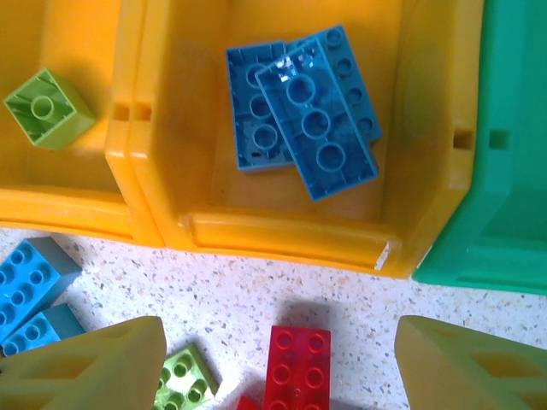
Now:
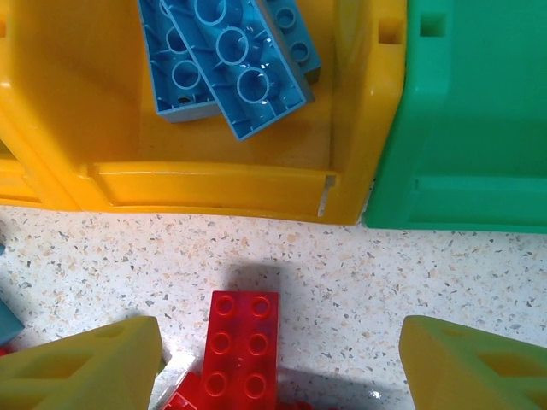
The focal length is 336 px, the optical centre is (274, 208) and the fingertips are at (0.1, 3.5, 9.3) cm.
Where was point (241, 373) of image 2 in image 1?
[299, 402]
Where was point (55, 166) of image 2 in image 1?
[159, 215]
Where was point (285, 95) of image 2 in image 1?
[357, 166]
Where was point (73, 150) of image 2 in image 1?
[174, 202]
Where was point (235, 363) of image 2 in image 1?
[293, 393]
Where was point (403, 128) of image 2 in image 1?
[467, 214]
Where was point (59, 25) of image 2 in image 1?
[177, 101]
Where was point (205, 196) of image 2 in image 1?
[277, 244]
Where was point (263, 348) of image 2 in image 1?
[319, 382]
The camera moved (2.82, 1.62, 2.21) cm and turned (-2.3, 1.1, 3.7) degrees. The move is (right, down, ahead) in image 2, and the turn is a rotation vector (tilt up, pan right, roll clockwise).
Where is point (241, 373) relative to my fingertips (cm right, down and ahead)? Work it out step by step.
Same point in image 1: (299, 402)
Lens distortion: small
Corrected for the turn = (299, 402) rotated by (2.3, -1.1, -3.7) degrees = (304, 382)
Parallax in x = 304 - 241 = 63 px
Pixels from centre = 304 - 274 = 30 px
Depth = (focal length × move right - pixels from centre × move ahead) / parallax = (336 × 2.82 - 30 × 2.21) / 63 = (947.52 - 66.3) / 63 = 881.22 / 63 = 14.0 cm
Right of the camera = (x - centre x) × depth / focal length = (241 - 274) × 14.0 / 336 = -1.4 cm
Down from the camera = (y - centre y) × depth / focal length = (373 - 208) × 14.0 / 336 = 6.9 cm
From the fingertips = (right, down, depth) - fingertips = (-1.4, 6.9, 14.0) - (0.1, 3.5, 9.3) = (-1.5, 3.4, 4.7) cm
If I closed now, would that point be between the fingertips? no
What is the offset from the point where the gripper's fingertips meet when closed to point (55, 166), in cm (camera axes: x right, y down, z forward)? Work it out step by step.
Same point in image 1: (159, 215)
Lens distortion: small
Corrected for the turn = (159, 215) rotated by (2.3, -1.1, -3.7) degrees = (152, 209)
Parallax in x = 152 - 55 = 97 px
Pixels from centre = 152 - 274 = -122 px
Depth = (focal length × move right - pixels from centre × move ahead) / parallax = (336 × 2.82 - (-122) × 2.21) / 97 = (947.52 - (-269.62)) / 97 = 1217.14 / 97 = 12.5 cm
Right of the camera = (x - centre x) × depth / focal length = (55 - 274) × 12.5 / 336 = -8.1 cm
Down from the camera = (y - centre y) × depth / focal length = (166 - 208) × 12.5 / 336 = -1.6 cm
From the fingertips = (right, down, depth) - fingertips = (-8.1, -1.6, 12.5) - (0.1, 3.5, 9.3) = (-8.2, -5.1, 3.2) cm
If I closed now, would that point be between the fingertips? no
